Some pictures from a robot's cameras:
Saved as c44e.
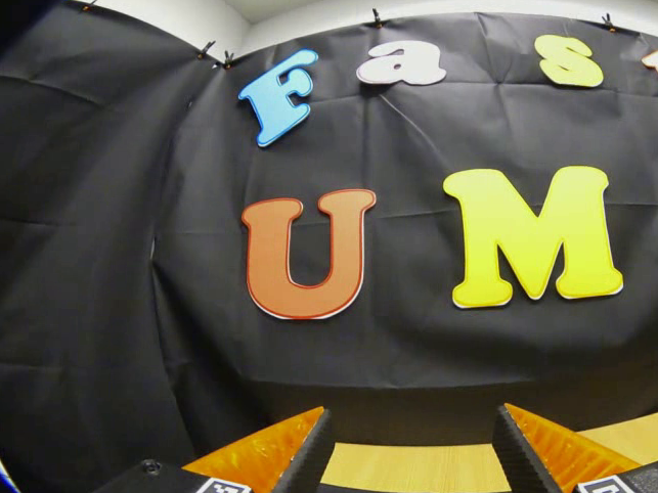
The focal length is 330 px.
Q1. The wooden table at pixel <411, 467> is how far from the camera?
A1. Somewhere near 44.2 cm.

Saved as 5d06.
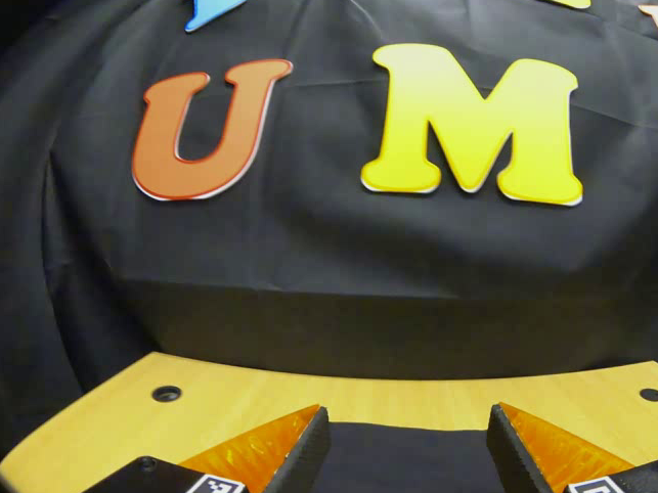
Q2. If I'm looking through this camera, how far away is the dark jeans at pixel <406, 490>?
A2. 21.8 cm from the camera.

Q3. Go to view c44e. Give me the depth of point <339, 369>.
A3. Estimated at 58.4 cm.

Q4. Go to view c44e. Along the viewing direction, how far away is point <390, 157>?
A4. About 65.8 cm.

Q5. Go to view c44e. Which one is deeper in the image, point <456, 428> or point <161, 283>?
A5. Point <161, 283> lies farther out.

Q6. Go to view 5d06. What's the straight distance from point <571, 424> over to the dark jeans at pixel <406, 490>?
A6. It comes to 28.7 cm.

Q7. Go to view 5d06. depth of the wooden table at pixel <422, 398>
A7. Approximately 42.2 cm.

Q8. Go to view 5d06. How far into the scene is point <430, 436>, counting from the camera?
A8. 31.5 cm or so.

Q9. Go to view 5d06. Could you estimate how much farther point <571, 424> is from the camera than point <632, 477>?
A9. Point <571, 424> sits 26.5 cm further back.

